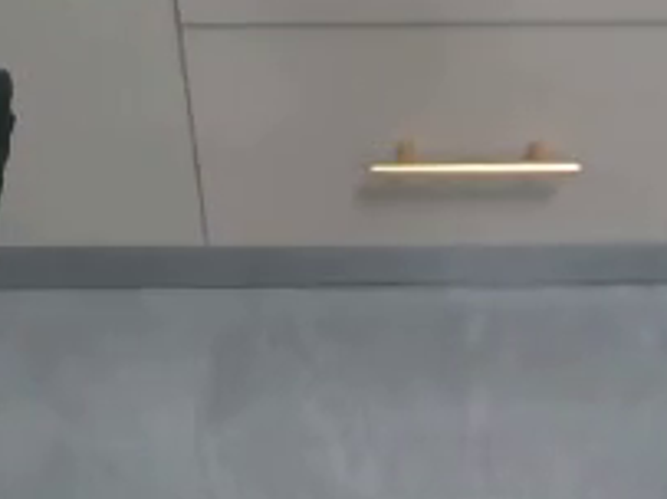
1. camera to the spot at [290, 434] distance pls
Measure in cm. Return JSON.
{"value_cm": 82.2}
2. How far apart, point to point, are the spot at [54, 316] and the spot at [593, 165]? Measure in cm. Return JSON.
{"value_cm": 44.6}
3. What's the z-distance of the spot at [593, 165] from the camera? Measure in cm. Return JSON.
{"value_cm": 82.6}
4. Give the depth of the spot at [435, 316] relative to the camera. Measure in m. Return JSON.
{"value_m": 0.877}
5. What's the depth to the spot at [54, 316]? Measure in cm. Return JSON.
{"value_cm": 89.3}
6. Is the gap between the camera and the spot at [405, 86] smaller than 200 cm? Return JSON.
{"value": true}
